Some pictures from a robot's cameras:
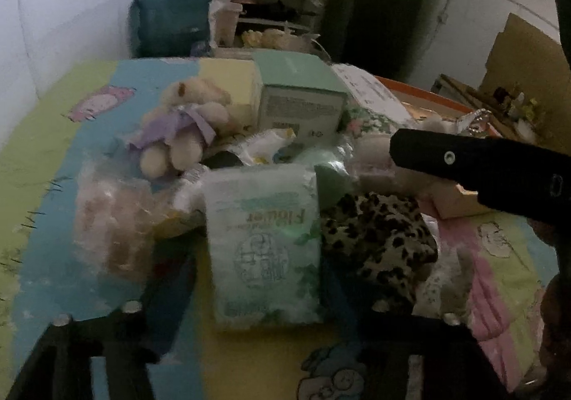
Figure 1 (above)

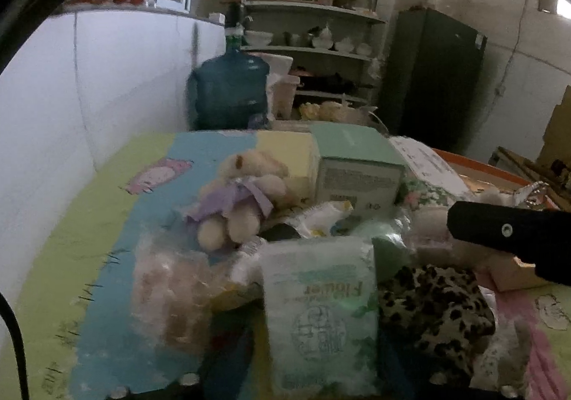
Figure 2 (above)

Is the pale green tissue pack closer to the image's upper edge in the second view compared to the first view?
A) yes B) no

B

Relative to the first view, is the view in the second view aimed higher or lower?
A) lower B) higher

B

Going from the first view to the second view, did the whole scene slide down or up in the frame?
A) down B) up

A

